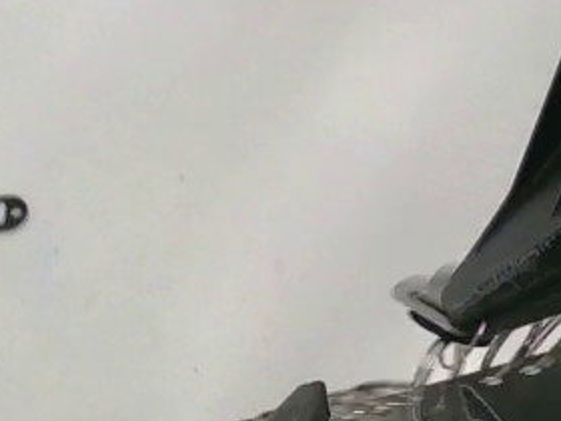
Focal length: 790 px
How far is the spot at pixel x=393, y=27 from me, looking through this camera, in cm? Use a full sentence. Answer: The spot at pixel x=393, y=27 appears at a camera distance of 49.5 cm.
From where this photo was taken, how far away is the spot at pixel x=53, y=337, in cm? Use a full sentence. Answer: The range from the camera to the spot at pixel x=53, y=337 is 41.0 cm.
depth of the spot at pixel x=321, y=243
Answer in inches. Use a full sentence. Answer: Relative to the camera, the spot at pixel x=321, y=243 sits at a depth of 16.6 in.
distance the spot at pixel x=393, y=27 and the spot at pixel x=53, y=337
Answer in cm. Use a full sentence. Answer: The Euclidean distance from the spot at pixel x=393, y=27 to the spot at pixel x=53, y=337 measures 26.9 cm.
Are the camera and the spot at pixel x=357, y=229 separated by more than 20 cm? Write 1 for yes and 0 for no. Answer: 1
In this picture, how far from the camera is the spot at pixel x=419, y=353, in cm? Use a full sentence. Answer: From the viewpoint of this photo, the spot at pixel x=419, y=353 is 38.2 cm away.
